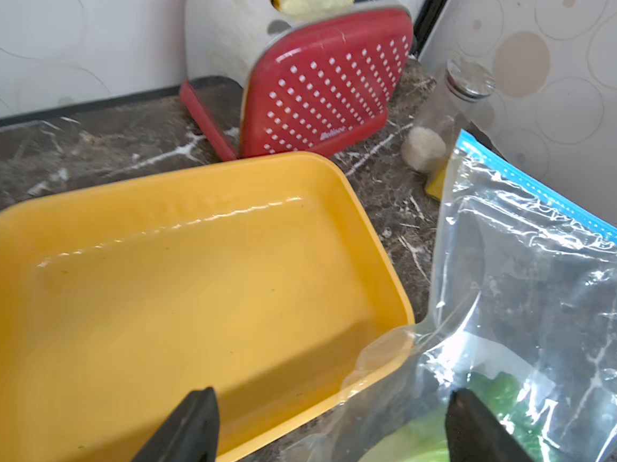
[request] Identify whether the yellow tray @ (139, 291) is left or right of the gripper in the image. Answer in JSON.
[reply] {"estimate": "left"}
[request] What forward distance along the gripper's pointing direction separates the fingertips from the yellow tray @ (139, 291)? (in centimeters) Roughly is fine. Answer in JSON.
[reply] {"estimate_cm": 23}
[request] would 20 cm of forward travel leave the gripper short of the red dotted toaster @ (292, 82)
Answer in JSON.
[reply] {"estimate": true}
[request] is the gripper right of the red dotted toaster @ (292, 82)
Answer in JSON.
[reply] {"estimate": true}
